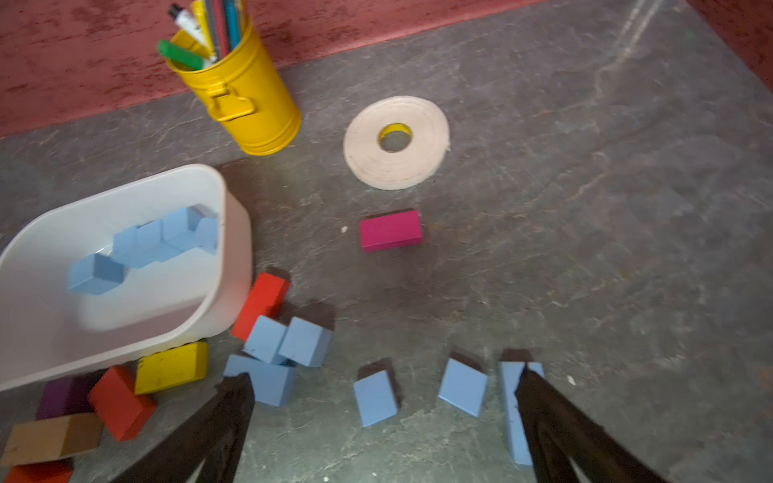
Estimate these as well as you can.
In a list sorted by increasing x-coordinate, would an object exactly at the image centre come before or after the red block at <125, 409>?
after
If I'm looking into the lens and want the pink block at <393, 230> moved next to the long blue block at <511, 369>, do I move it to my left or right?
left
From the camera's own point of view, is the long blue block at <511, 369> toward its right or left?
right
If I drag the pink block at <393, 230> straight toward the red block at <125, 409>, which way does it move in the image, left or right?
left
